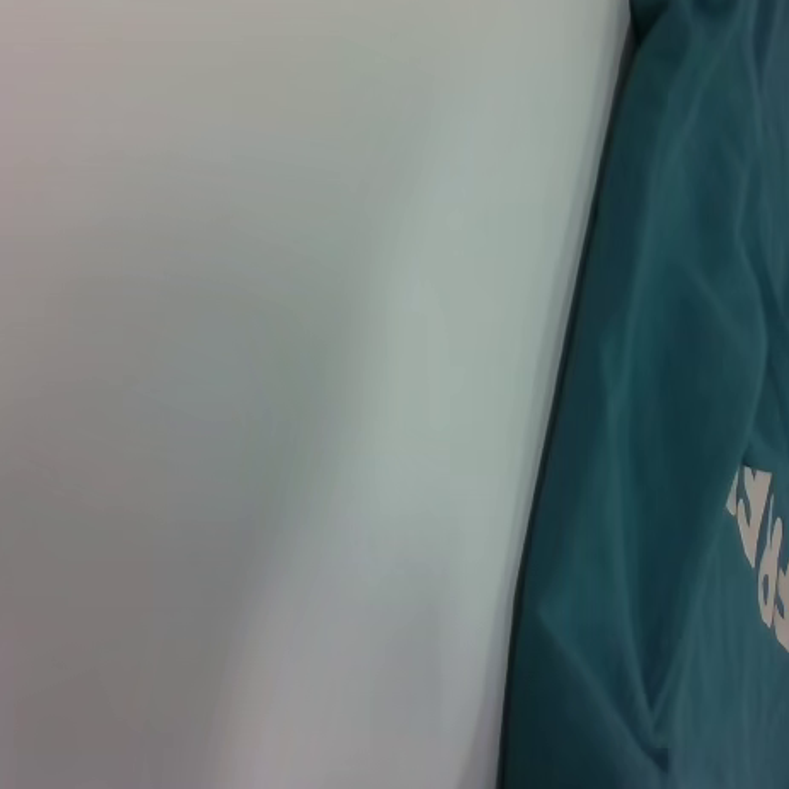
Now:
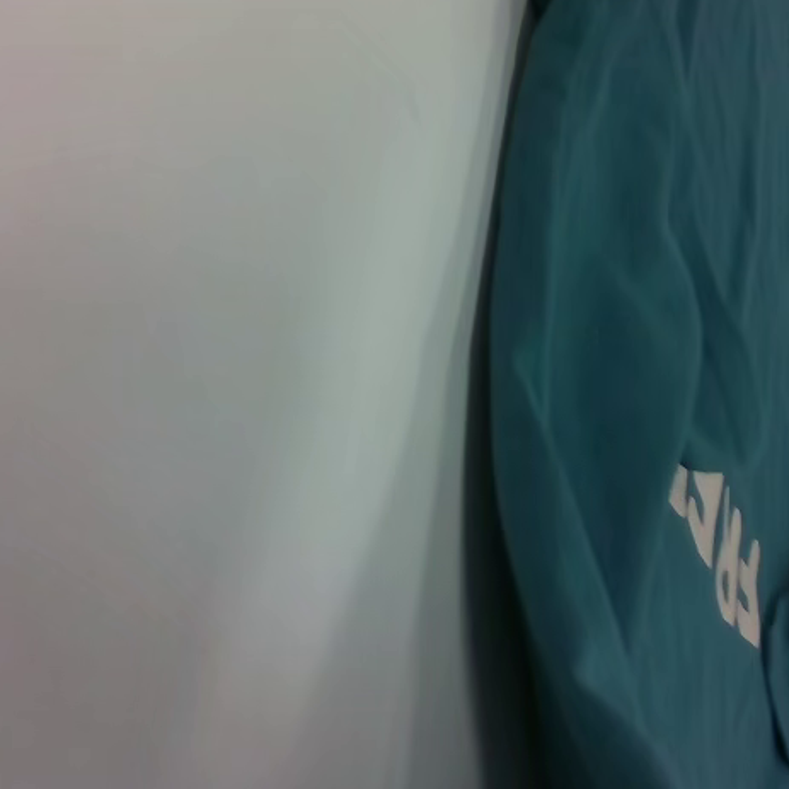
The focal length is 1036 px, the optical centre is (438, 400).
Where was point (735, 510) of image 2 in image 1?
[777, 519]
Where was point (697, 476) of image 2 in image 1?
[748, 478]
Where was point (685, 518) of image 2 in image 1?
[735, 516]
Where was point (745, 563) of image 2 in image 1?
[783, 571]
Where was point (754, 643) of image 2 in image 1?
[787, 649]
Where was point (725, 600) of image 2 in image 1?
[764, 603]
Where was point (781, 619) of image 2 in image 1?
out of view
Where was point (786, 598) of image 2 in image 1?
out of view
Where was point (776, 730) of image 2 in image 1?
out of view
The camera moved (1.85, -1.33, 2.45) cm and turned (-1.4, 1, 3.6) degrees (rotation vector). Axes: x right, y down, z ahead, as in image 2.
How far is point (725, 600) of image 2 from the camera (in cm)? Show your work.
In image 1: (764, 603)
Lens distortion: small
Without the rotation = (764, 603) rotated by (1.4, -1, -3.6) degrees = (754, 556)
Disparity in y = 556 - 600 = -44 px
Pixels from centre = 556 - 400 = 156 px
Depth = (focal length · move down - pixels from centre · move ahead) / disparity = (1036 · (-1.33) - 156 · 2.45) / (-44) = (-1377.88 - 382.2) / (-44) = -1760.08 / (-44) = 40.0 cm
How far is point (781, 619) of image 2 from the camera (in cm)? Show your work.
In image 1: out of view, so can't triangulate
Depth by eye ≈ 47.6 cm
